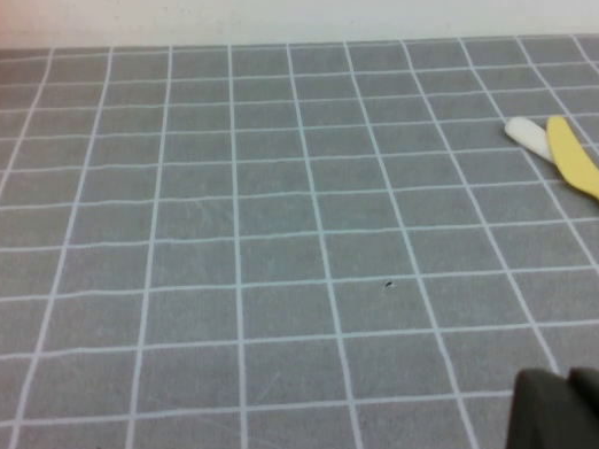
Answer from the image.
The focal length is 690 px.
> How far away does the point at (561, 294) sit from the point where this was shot? Tell me briefly.
Roughly 38.5 centimeters from the viewpoint.
> How far away does the point at (393, 238) sit from the point where this was shot? Tell me briefly.
Roughly 41.7 centimeters from the viewpoint.
> How far away does the point at (343, 61) sit from the point where this was shot? Tell me briefly.
Roughly 59.2 centimeters from the viewpoint.
